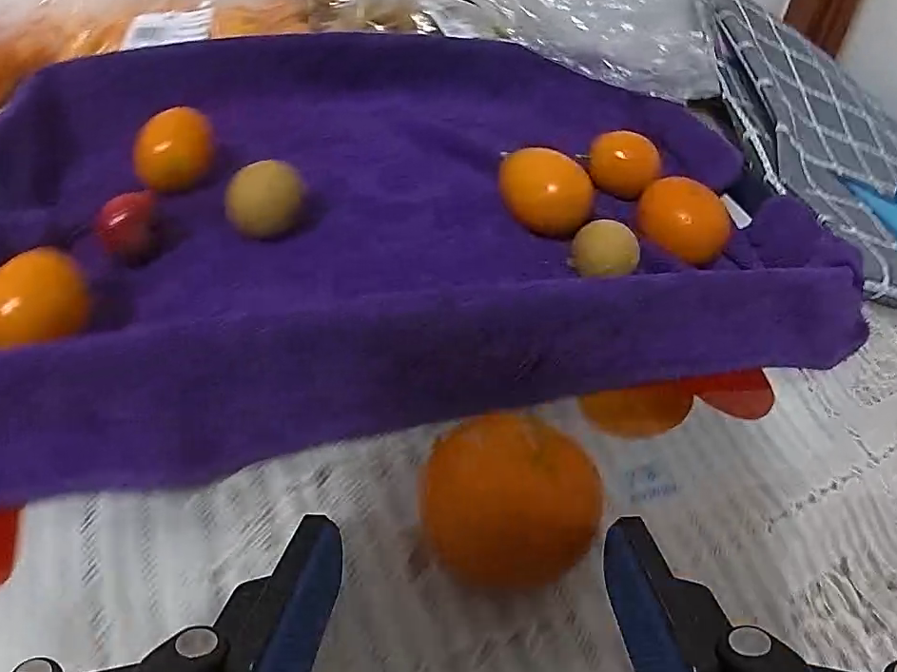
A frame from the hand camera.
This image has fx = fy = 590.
The real-world width of the loose mandarin at (x=509, y=500) is close to 4.1 cm.
In this image, the depth of the purple towel at (x=314, y=348) is roughly 12.8 cm.
The segment joining the loose mandarin at (x=509, y=500) and the purple towel at (x=314, y=348) has a length of 5.4 cm.
